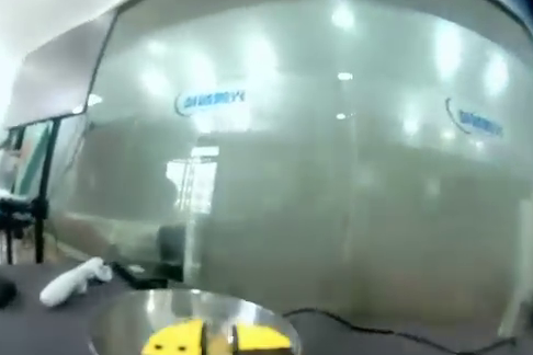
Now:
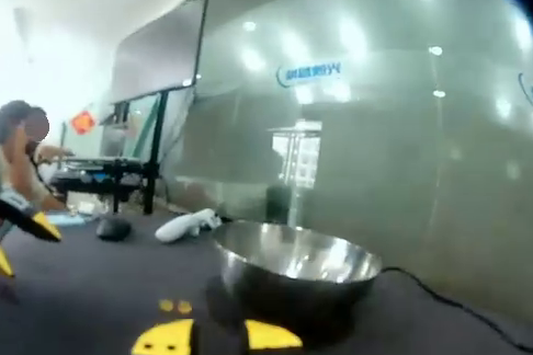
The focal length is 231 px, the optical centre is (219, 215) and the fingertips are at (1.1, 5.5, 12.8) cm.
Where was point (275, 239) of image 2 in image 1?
[168, 314]
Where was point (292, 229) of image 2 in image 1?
[188, 290]
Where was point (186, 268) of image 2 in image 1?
[78, 341]
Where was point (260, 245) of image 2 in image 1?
[150, 324]
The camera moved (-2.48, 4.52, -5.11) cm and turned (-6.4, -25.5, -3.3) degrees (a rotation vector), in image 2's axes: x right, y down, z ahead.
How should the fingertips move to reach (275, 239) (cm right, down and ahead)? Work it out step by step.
Same point in image 1: (168, 314)
Lens distortion: too large to triangulate
Depth ≈ 33.1 cm
Right of the camera ≈ 8.3 cm
Down from the camera ≈ 3.6 cm
From the fingertips = (right, down, depth) − fingertips = (8.3, 3.6, 33.1) − (1.1, 5.5, 12.8) = (7.2, -1.9, 20.3) cm
Between the fingers? no
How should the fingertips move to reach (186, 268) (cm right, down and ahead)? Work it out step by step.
Same point in image 1: (78, 341)
Lens distortion: too large to triangulate
Depth ≈ 35.5 cm
Right of the camera ≈ -5.1 cm
Down from the camera ≈ 8.5 cm
From the fingertips = (right, down, depth) − fingertips = (-5.1, 8.5, 35.5) − (1.1, 5.5, 12.8) = (-6.2, 3.0, 22.7) cm
Between the fingers? no
